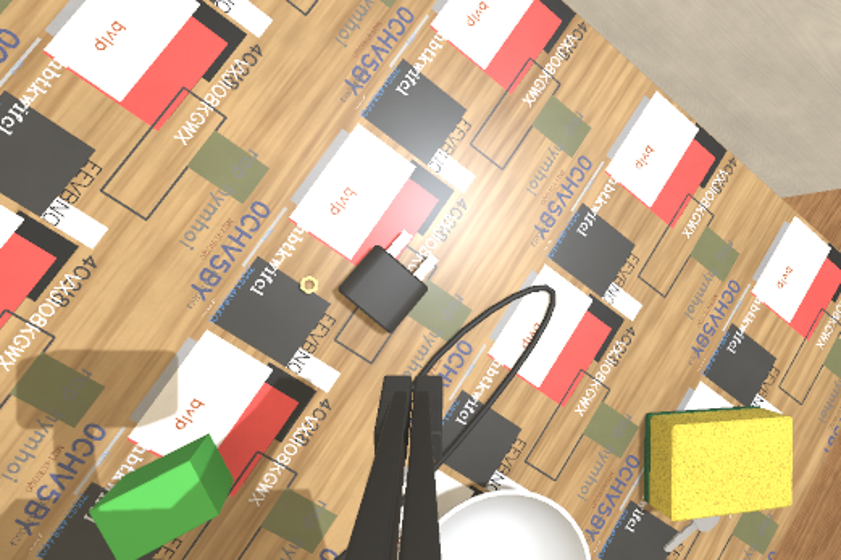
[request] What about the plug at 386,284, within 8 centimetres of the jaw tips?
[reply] no
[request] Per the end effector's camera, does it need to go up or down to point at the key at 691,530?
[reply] down
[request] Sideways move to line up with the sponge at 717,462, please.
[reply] 19.5 centimetres right
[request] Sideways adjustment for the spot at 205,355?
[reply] 13.0 centimetres left
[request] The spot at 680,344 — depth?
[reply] around 37.1 centimetres
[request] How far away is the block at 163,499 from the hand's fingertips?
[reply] around 17.1 centimetres
